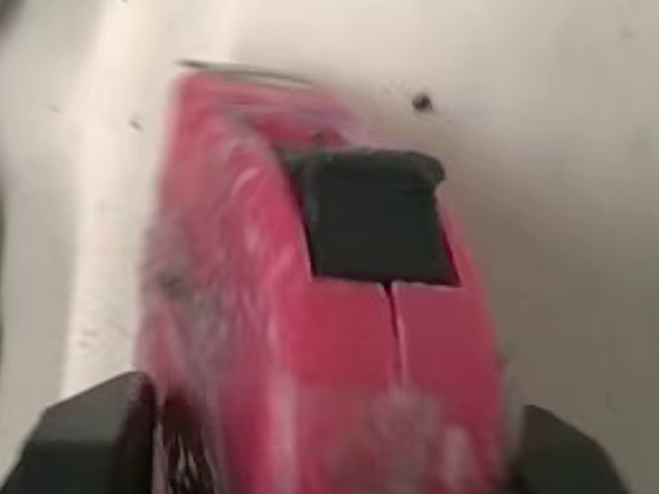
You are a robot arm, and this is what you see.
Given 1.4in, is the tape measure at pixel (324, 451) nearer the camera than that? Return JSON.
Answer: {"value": false}
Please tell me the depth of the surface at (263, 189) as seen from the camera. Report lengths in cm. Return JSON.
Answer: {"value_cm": 8}
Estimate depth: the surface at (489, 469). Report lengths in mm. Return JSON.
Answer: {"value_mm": 69}
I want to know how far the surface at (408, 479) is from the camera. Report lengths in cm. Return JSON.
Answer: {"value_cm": 7}
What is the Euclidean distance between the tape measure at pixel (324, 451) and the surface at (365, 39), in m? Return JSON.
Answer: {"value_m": 0.06}
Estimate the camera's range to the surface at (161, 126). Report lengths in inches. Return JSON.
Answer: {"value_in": 5}
